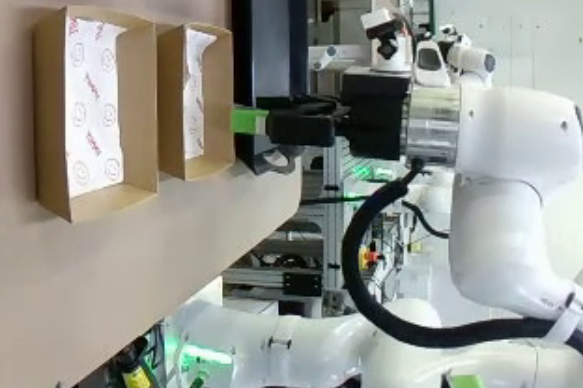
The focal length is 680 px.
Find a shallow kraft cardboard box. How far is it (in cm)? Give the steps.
Location: (135, 43)
Edges: (94, 8), (97, 215)
Apparent size = √((97 - 94)² + (215 - 8)²) = 207 px
Actual size ≈ 15.5 cm
Depth = focal length × actual size / apparent size = 680 × 15.5 / 207 = 50.9 cm
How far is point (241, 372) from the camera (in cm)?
100.9
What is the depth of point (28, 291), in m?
0.431
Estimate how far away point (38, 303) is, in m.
0.442
